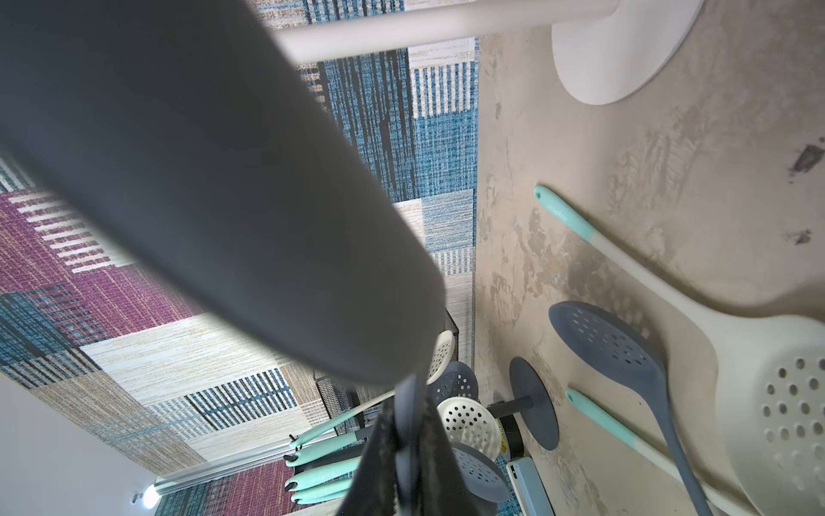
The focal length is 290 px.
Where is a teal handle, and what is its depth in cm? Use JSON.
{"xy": [580, 400], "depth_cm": 35.8}
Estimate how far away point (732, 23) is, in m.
0.168
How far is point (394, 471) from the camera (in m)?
0.072
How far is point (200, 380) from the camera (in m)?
0.677
